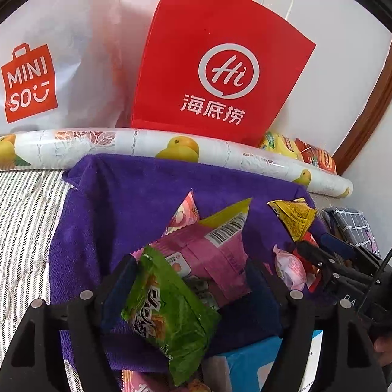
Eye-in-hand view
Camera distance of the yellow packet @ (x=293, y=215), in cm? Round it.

~23 cm

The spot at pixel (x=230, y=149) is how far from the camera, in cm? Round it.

~25 cm

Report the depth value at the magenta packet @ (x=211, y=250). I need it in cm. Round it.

~12 cm

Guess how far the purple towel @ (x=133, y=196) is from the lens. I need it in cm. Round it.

~20 cm

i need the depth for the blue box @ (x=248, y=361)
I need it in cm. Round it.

~8 cm

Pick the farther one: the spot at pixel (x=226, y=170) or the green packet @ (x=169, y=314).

the spot at pixel (x=226, y=170)

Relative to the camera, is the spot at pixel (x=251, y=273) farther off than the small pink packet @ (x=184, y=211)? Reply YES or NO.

NO

